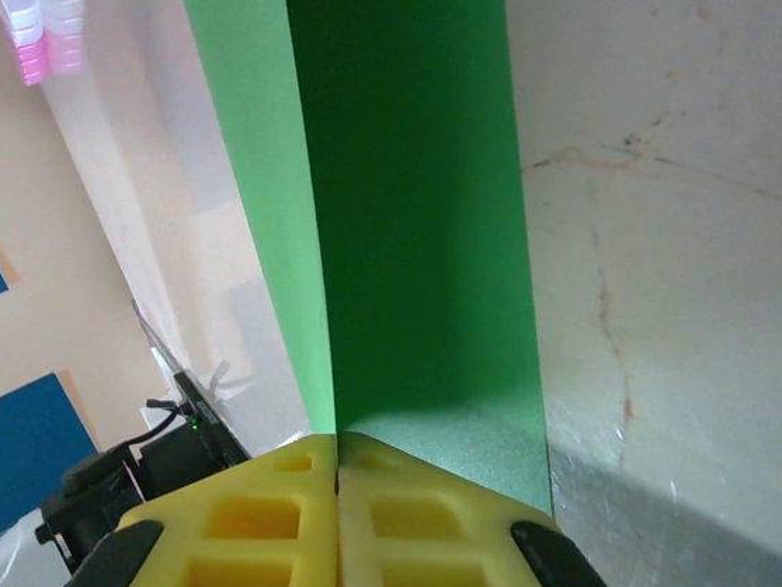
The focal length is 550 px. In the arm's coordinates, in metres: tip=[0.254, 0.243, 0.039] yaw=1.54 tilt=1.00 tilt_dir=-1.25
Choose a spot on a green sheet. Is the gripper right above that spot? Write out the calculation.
Green sheet: at (396, 40)
Going straight down, the gripper lands at: (404, 418)
Gap right in the picture ≈ -0.021 m
Gap up in the picture ≈ 0.059 m
Picture right, in the arm's axes = (cos(yaw), sin(yaw)) = (cos(1.54), sin(1.54)) = (0.031, 1.000)
Picture up, in the arm's axes = (-sin(yaw), cos(yaw)) = (-1.000, 0.031)
Move = gap right × picture right + gap up × picture up = -0.021 × (0.031, 1.000) + 0.059 × (-1.000, 0.031) = (-0.060, -0.019) m
New position = tip + move = (0.254, 0.243) + (-0.060, -0.019) = (0.194, 0.224) m
Length of the move = √((-0.060)² + (-0.019)²) = 0.063 m
Lined up (within 0.02 m)? 0.063 ≥ 0.02, so no
